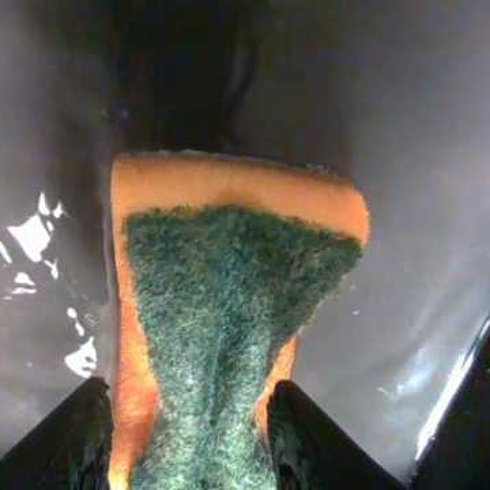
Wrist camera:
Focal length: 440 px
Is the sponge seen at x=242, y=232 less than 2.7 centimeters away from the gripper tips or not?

No

